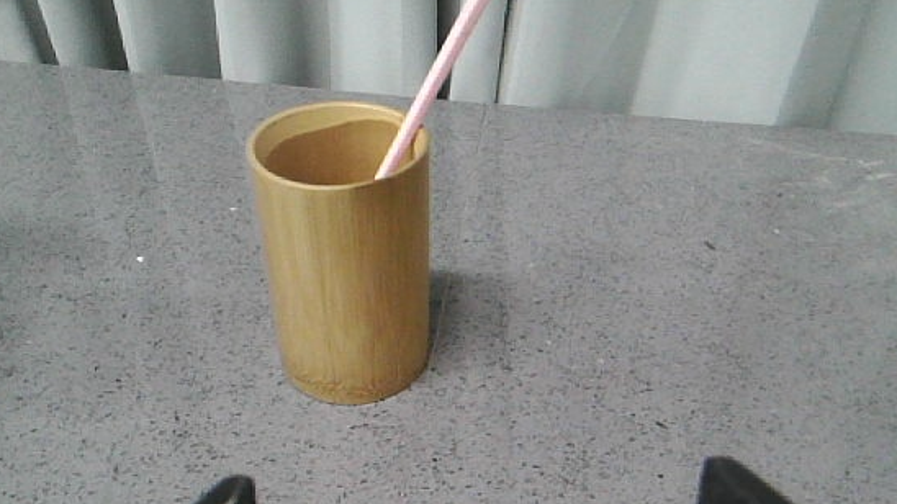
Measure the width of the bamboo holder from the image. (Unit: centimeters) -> 7.4 cm.
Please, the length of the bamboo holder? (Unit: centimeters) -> 14.6 cm.
